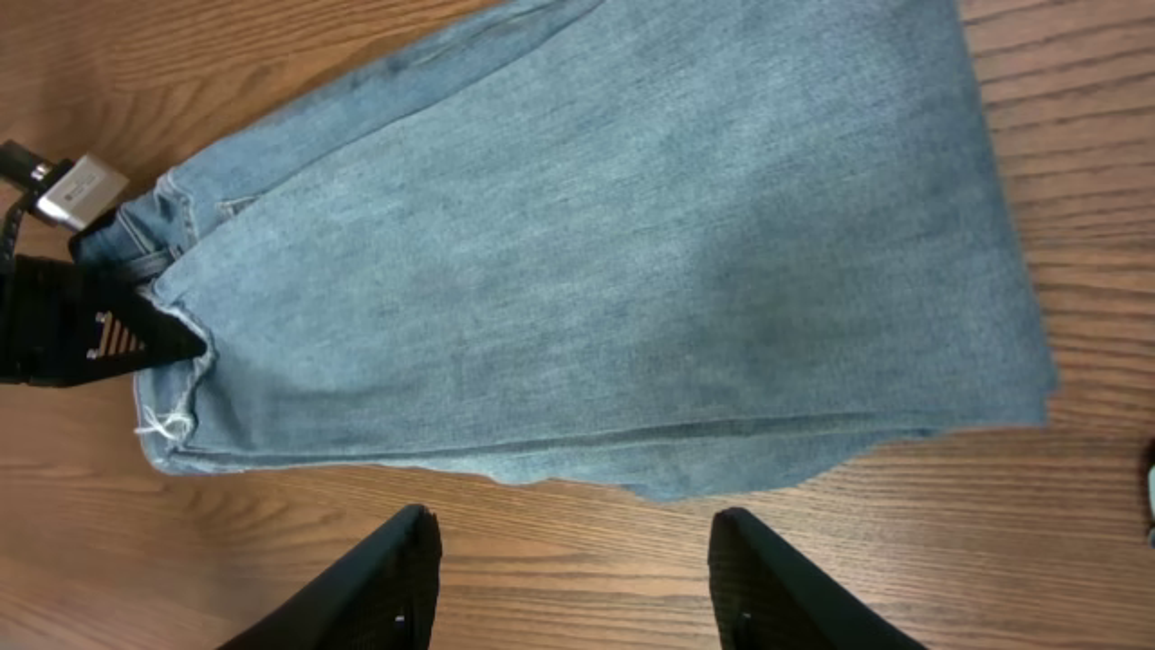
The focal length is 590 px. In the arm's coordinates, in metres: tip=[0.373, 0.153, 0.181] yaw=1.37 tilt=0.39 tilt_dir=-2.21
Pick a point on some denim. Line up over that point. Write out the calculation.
Denim: at (607, 251)
Going straight down, the gripper lands at: (717, 301)
Error right in the picture ~ -0.053 m
Error up in the picture ~ 0.019 m
Picture right, in the arm's axes = (cos(yaw), sin(yaw)) = (cos(1.37), sin(1.37)) = (0.199, 0.980)
Picture up, in the arm's axes = (-sin(yaw), cos(yaw)) = (-0.980, 0.199)
Move = error right * picture right + error up * picture up = -0.053 * (0.199, 0.980) + 0.019 * (-0.980, 0.199) = (-0.029, -0.048) m
Goal = tip + move = (0.373, 0.153) + (-0.029, -0.048) = (0.344, 0.105) m
Distance to move = sqrt((-0.029)**2 + (-0.048)**2) = 0.056 m
Lined up before moving (within 0.02 m)? 0.056 >= 0.02, so no
